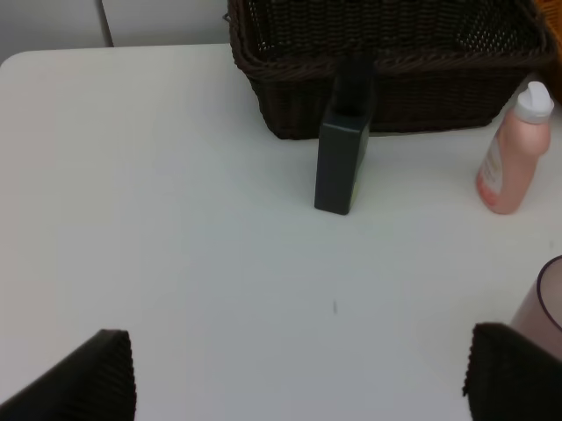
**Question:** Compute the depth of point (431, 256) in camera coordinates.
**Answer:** 46 centimeters.

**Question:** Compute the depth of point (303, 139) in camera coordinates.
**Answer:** 55 centimeters.

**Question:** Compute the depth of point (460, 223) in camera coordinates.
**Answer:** 48 centimeters.

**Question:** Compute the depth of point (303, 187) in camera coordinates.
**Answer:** 51 centimeters.

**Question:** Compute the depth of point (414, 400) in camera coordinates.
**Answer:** 38 centimeters.

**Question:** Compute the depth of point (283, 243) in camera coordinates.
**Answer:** 46 centimeters.

